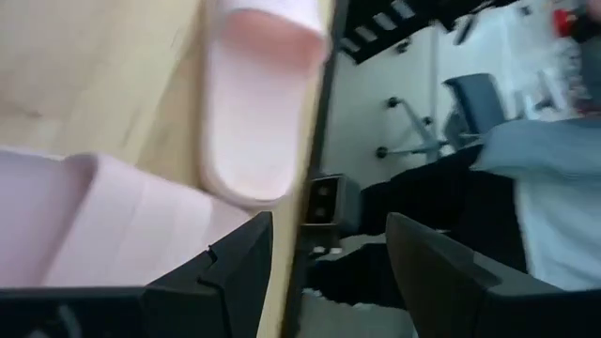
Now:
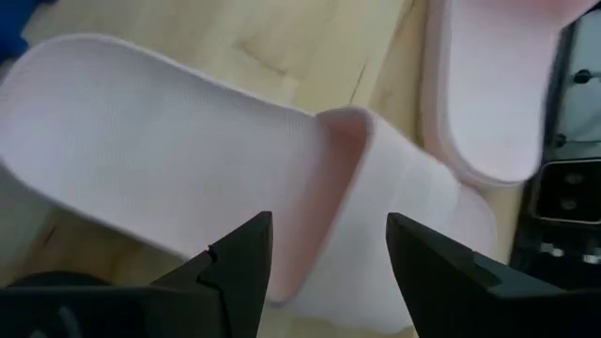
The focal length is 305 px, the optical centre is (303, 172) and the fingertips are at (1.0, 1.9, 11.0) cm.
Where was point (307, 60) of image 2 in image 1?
[71, 103]
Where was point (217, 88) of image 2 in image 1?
out of view
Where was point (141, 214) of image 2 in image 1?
out of view
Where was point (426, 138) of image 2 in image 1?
[201, 168]
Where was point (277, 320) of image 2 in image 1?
out of view
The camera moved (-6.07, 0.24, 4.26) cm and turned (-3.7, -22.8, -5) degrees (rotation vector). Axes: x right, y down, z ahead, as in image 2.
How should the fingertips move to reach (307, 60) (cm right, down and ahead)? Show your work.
In image 1: (71, 103)
Lens distortion: small
Without the rotation = (71, 103) rotated by (3.7, 22.8, 5) degrees = (228, 84)
Disparity in x = 228 - 307 = -79 px
Pixels from centre = 228 - 303 = -75 px
Depth = (focal length × move right - pixels from centre × move ahead) / disparity = (305 × (-6.07) - (-75) × 4.26) / (-79) = (-1851.35 - (-319.5)) / (-79) = -1531.85 / (-79) = 19.4 cm
Right of the camera = (x - centre x) × depth / focal length = (307 - 303) × 19.4 / 305 = 0.3 cm
Down from the camera = (y - centre y) × depth / focal length = (60 - 172) × 19.4 / 305 = -7.1 cm
Offset = (right, down, depth) - fingertips = (0.3, -7.1, 19.4) - (1.0, 1.9, 11.0) = (-0.7, -9.0, 8.4) cm
Would the fingertips close on that exact spot? no
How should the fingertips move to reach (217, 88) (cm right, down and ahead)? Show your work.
In image 1: out of view, so can't triangulate
Estimated depth ≈ 14.7 cm
Right of the camera = (x - centre x) × depth / focal length = (217 - 303) × 14.7 / 305 = -4.1 cm
Down from the camera = (y - centre y) × depth / focal length = (88 - 172) × 14.7 / 305 = -4.0 cm
Offset = (right, down, depth) - fingertips = (-4.1, -4.0, 14.7) - (1.0, 1.9, 11.0) = (-5.1, -5.9, 3.7) cm
Would the fingertips close on that exact spot? no
